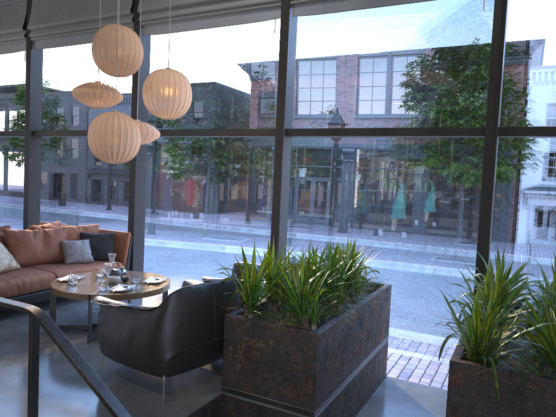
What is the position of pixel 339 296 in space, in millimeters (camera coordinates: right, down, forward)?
(470, 669, 3674)

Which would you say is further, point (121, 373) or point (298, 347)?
point (121, 373)

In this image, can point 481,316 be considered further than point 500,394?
Yes

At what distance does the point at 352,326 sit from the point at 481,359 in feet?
3.68

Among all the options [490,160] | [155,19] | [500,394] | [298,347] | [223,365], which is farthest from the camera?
[155,19]

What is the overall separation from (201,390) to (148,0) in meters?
4.65

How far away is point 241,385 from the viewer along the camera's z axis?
3266 millimetres

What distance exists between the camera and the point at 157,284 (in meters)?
4.65

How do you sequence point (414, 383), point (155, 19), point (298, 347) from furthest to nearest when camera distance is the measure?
point (155, 19), point (414, 383), point (298, 347)

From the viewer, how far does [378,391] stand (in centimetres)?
430

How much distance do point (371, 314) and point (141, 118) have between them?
3.83 metres

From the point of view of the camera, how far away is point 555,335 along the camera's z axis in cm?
257

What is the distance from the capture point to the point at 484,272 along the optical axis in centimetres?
423

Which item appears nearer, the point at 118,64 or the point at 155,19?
the point at 118,64

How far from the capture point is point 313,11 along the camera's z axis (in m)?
4.94

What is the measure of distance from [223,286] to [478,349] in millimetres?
1733

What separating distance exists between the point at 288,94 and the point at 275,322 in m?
2.77

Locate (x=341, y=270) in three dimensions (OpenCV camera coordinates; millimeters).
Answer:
(537, 523, 4088)

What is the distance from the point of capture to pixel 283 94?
16.7ft

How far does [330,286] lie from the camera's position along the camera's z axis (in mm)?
3638

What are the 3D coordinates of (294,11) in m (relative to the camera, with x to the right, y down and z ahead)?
(0.17, -2.06, 5.04)

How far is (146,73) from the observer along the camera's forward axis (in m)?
6.13

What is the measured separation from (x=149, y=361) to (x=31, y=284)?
2371mm
